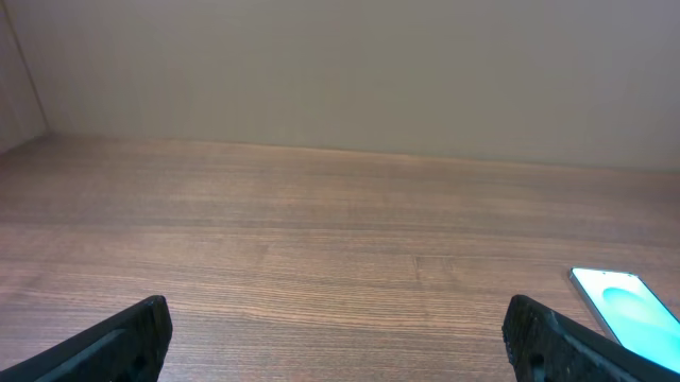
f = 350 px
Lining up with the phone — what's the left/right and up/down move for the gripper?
right by 278 mm; down by 176 mm
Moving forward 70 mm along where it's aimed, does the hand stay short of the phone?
yes
